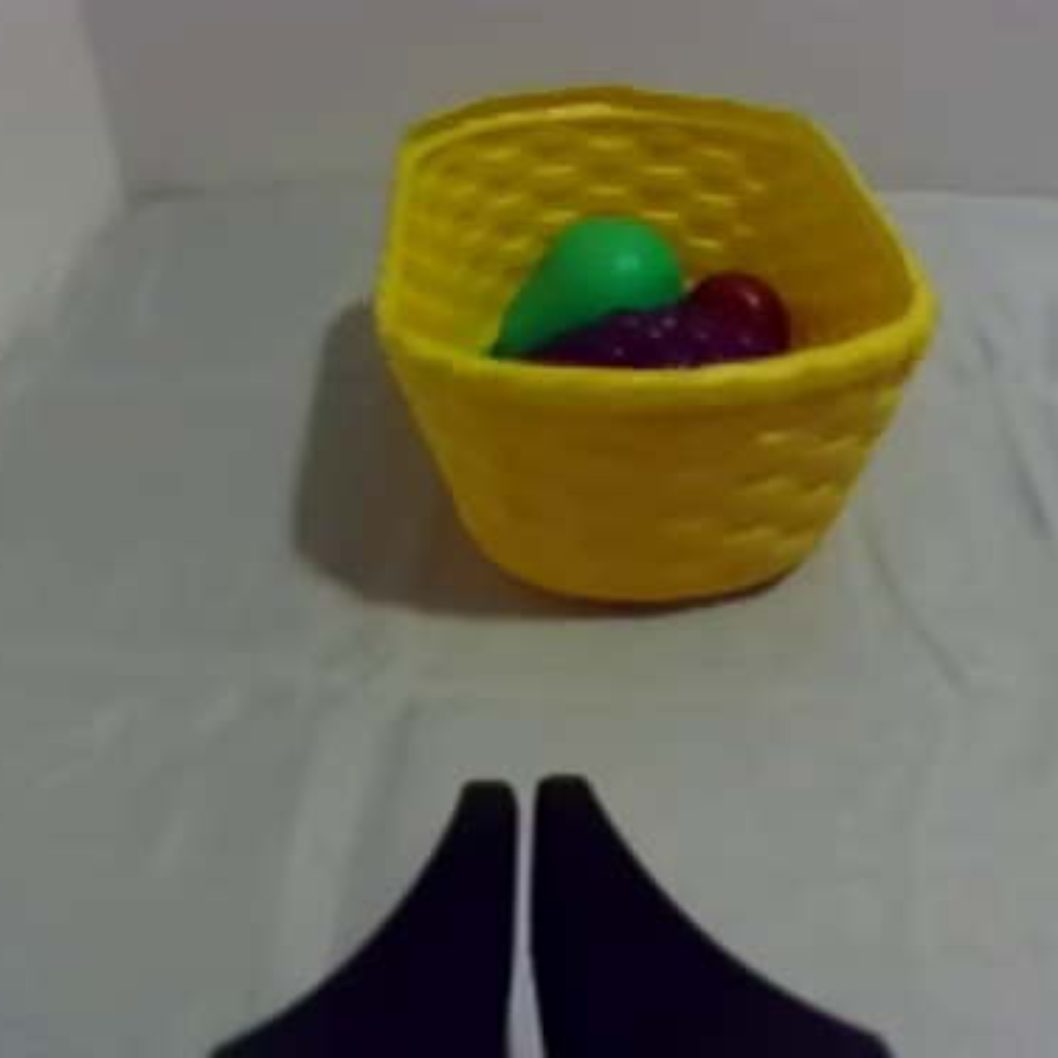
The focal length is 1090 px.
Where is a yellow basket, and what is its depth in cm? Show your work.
Position in the image: (651, 482)
Edge pixels: (374, 314), (905, 379)
Apparent size = √((905 - 374)² + (379 - 314)²) = 535 px
Physical size ≈ 17.3 cm
Depth = focal length · physical size / apparent size = 1090 · 17.3 / 535 = 35.2 cm
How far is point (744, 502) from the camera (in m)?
0.348
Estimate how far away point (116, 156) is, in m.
0.704
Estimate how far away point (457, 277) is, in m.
0.479
